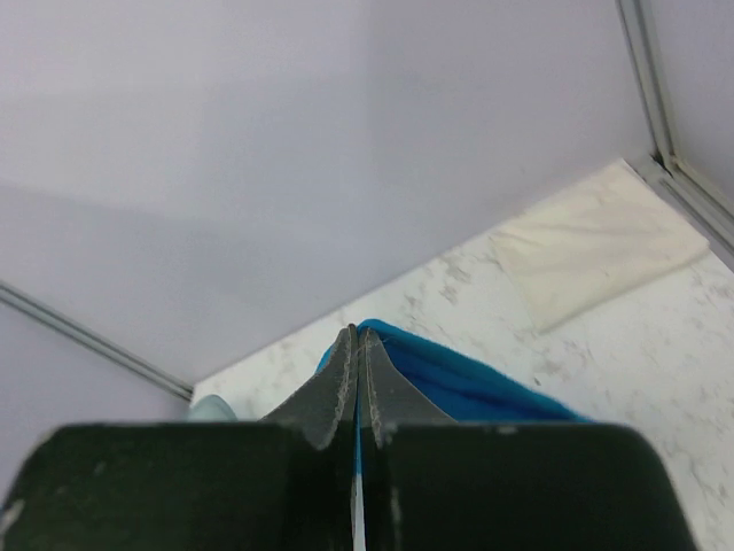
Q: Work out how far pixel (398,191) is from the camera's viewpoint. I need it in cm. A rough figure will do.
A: Looks like 81 cm.
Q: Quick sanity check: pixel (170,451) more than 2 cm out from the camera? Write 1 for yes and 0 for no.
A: 1
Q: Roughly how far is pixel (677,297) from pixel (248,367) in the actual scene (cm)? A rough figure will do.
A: The distance is about 87 cm.
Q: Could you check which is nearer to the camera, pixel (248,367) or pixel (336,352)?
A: That would be pixel (336,352).
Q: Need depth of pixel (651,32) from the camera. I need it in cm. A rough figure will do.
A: It's 62 cm away.
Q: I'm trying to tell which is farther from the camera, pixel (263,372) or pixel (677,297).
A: Pixel (263,372) is the more distant one.
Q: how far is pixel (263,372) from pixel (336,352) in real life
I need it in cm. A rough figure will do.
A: I'd say 96 cm.
